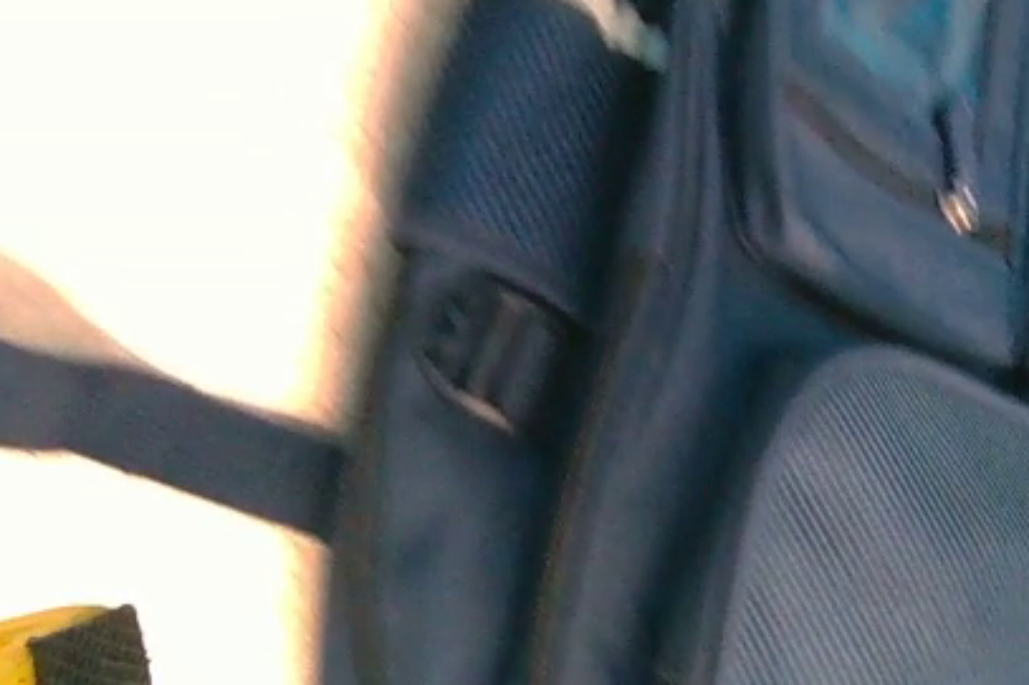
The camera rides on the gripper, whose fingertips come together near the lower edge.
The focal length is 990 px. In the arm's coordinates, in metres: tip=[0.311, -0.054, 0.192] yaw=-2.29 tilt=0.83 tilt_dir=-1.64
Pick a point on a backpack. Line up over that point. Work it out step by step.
Backpack: pixel (810, 458)
Where the gripper would land: (125, 440)
Error right in the image: about 0.117 m
Error up in the image: about -0.002 m
Image right, in the arm's axes = (cos(yaw), sin(yaw)) = (cos(-2.29), sin(-2.29)) = (-0.659, -0.752)
Image up, in the arm's axes = (-sin(yaw), cos(yaw)) = (0.752, -0.659)
Move = error right * image right + error up * image up = 0.117 * (-0.659, -0.752) + (-0.002) * (0.752, -0.659) = (-0.079, -0.087) m
Target = tip + move = (0.311, -0.054) + (-0.079, -0.087) = (0.232, -0.141) m
Length of the move = sqrt((-0.079)^2 + (-0.087)^2) = 0.118 m
Lined up already (within 0.02 m)? 0.118 >= 0.02, so no
